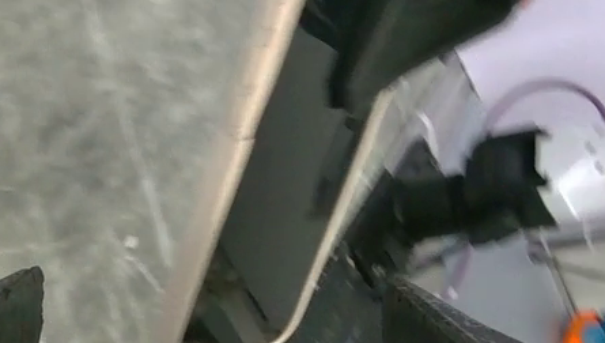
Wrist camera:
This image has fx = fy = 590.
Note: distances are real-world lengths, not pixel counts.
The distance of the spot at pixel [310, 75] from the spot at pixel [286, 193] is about 39 millimetres.
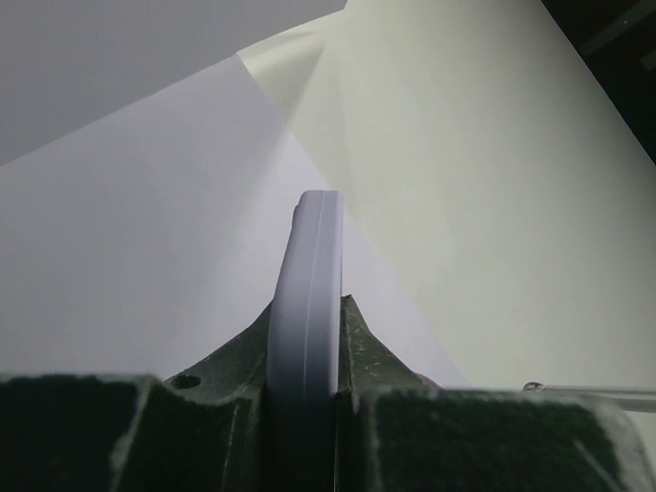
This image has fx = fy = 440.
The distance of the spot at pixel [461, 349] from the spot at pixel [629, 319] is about 622 millimetres.
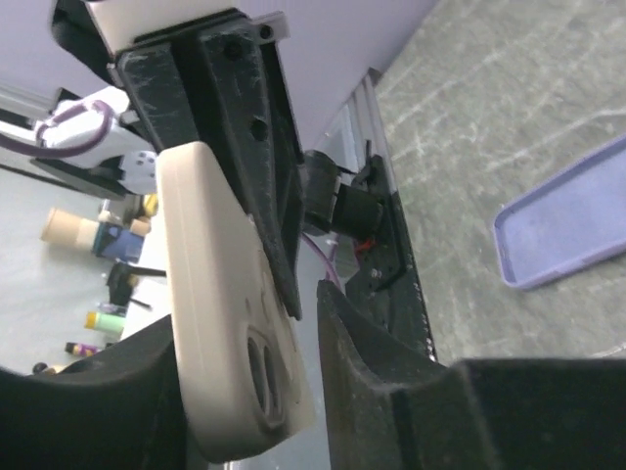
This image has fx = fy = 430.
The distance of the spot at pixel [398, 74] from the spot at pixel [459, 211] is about 290 millimetres.
